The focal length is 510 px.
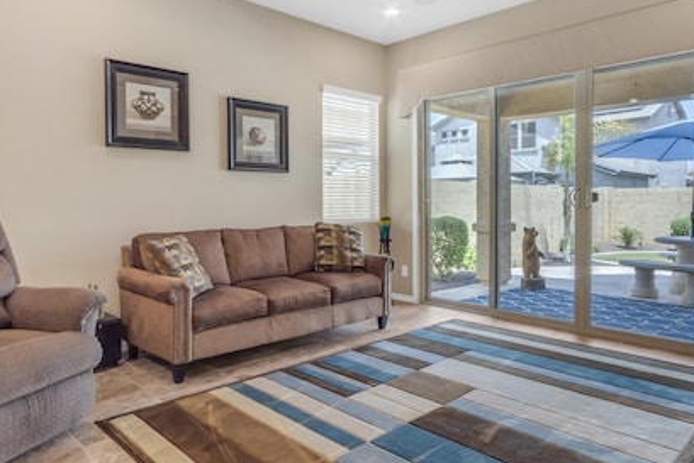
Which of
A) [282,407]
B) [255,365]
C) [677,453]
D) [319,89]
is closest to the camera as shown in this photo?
[677,453]

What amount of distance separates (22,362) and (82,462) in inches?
20.1

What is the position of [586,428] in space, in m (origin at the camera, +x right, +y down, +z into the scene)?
(1.18, 0.97, 2.55)

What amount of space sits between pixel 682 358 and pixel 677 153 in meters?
1.51

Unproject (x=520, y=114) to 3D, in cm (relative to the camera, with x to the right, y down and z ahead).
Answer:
(162, -110, 467)

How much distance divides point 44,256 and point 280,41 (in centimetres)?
271

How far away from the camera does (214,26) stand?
4.20 m

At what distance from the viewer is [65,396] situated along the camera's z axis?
2.41m

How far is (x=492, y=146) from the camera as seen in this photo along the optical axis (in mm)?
4881

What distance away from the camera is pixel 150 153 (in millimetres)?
3890

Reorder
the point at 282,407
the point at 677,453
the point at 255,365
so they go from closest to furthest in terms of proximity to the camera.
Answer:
the point at 677,453, the point at 282,407, the point at 255,365

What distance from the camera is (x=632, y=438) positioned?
2.45 meters

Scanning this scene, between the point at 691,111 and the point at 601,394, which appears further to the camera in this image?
the point at 691,111

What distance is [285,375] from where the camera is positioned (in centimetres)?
329

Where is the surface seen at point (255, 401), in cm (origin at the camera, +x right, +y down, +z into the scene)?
(-51, 94, 289)

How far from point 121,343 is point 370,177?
3.10m

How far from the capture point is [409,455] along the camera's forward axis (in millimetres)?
2312

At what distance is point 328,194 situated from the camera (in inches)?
206

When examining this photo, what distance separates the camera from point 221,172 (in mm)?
4348

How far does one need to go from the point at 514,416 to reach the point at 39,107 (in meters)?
3.49

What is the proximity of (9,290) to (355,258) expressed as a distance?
256 centimetres

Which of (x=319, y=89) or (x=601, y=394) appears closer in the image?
(x=601, y=394)

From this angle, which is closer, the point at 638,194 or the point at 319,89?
the point at 638,194
